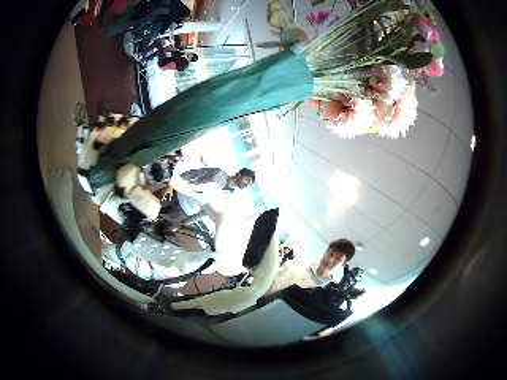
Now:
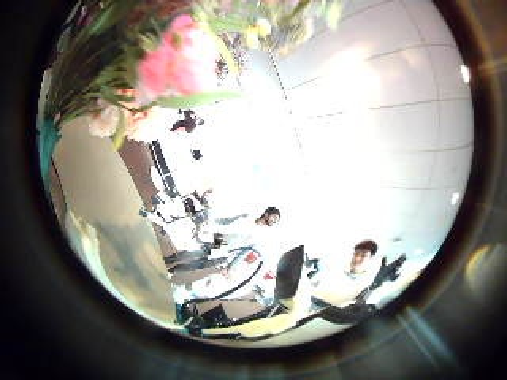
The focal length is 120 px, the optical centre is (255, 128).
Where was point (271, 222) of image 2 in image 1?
[243, 184]
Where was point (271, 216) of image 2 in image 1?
[244, 177]
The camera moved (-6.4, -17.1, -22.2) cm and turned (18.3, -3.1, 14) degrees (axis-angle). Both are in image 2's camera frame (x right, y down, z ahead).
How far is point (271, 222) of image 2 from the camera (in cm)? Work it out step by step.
Match in image 1: (243, 184)
Lens distortion: too large to triangulate
Depth by eye ≈ 119.2 cm
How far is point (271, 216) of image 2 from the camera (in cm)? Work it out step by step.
Match in image 1: (244, 177)
Lens distortion: too large to triangulate
Depth by eye ≈ 124.9 cm
